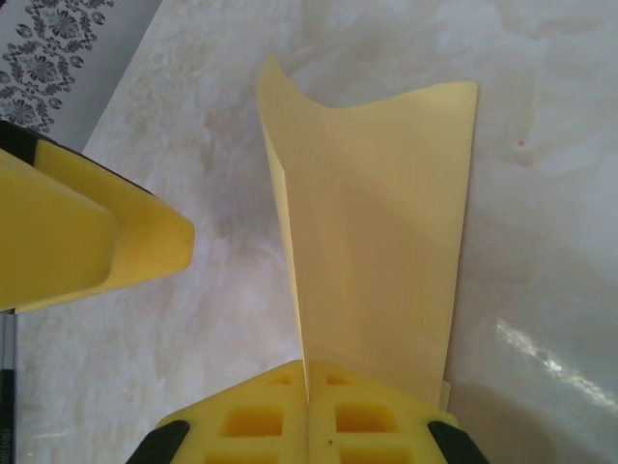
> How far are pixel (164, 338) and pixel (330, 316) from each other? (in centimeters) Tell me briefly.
11.6 cm or so.
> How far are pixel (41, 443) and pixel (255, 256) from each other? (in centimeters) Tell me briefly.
22.4 cm or so.
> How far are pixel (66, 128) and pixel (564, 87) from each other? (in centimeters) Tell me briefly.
49.8 cm or so.
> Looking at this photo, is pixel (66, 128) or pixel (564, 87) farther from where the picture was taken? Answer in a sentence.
The farther one is pixel (66, 128).
